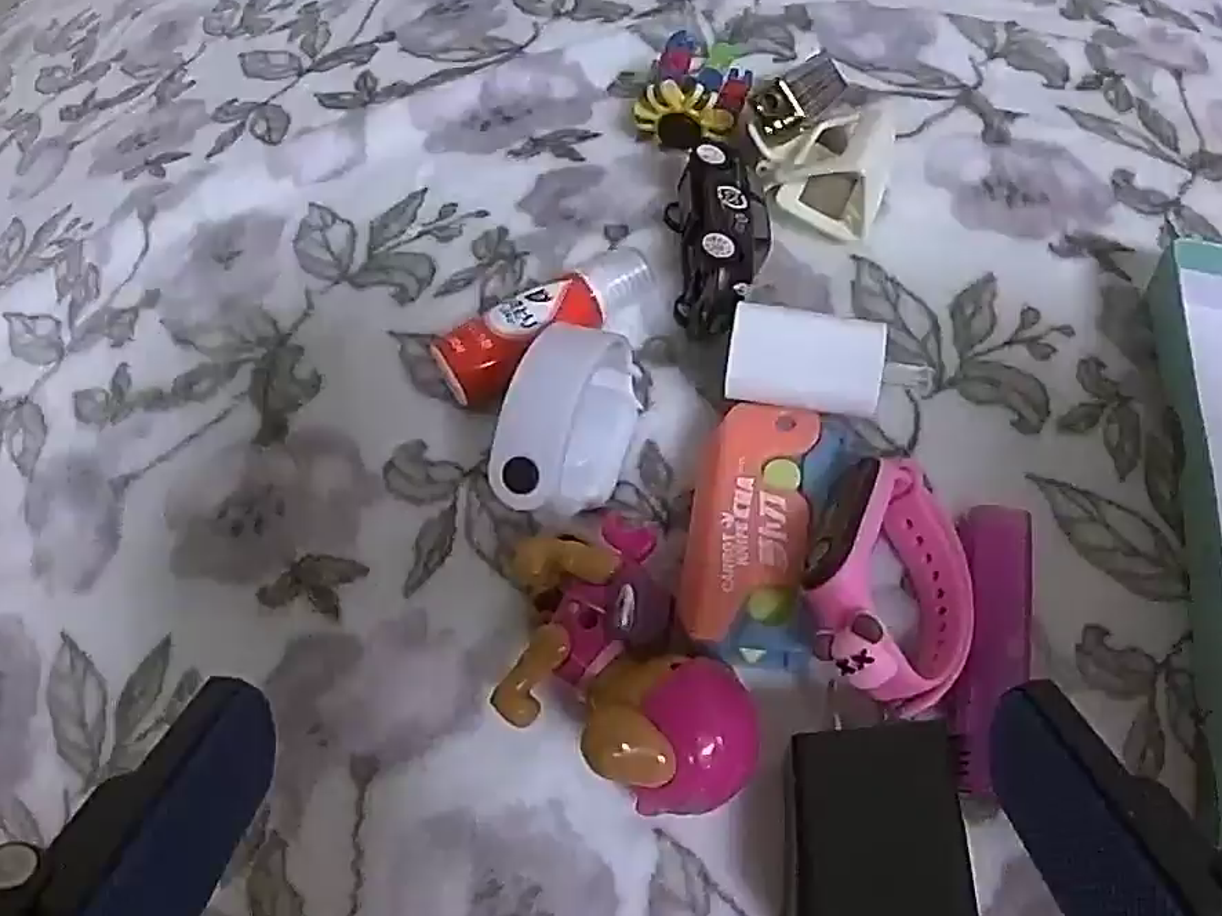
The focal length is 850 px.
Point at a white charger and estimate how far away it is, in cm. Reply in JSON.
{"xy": [806, 359], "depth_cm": 21.9}
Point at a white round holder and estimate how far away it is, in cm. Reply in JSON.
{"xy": [568, 424], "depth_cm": 20.8}
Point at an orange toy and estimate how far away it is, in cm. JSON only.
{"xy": [748, 524], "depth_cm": 21.4}
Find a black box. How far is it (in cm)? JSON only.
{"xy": [882, 831], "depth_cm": 16.5}
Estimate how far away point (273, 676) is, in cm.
22.4
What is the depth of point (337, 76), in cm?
37.3
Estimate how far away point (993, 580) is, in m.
0.210
